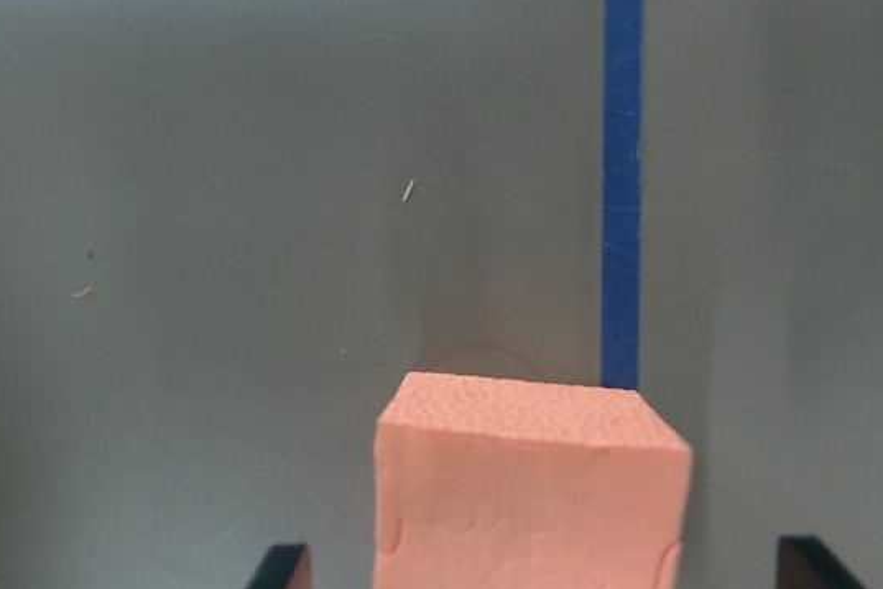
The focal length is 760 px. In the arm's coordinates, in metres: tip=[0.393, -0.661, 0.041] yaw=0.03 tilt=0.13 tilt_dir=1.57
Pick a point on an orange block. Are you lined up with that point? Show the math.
Orange block: pixel (531, 499)
Spot straight below the gripper: (538, 559)
Offset right in the picture ≈ -0.002 m
Offset up in the picture ≈ 0.017 m
Picture right, in the arm's axes = (cos(yaw), sin(yaw)) = (cos(0.03), sin(0.03)) = (1.000, 0.030)
Picture up, in the arm's axes = (-sin(yaw), cos(yaw)) = (-0.030, 1.000)
Move = offset right × picture right + offset up × picture up = -0.002 × (1.000, 0.030) + 0.017 × (-0.030, 1.000) = (-0.003, 0.017) m
Goal = tip + move = (0.393, -0.661) + (-0.003, 0.017) = (0.390, -0.644) m
Distance to move = √((-0.003)² + 0.017²) = 0.017 m
Lined up (within 0.02 m)? 0.017 < 0.02, so yes
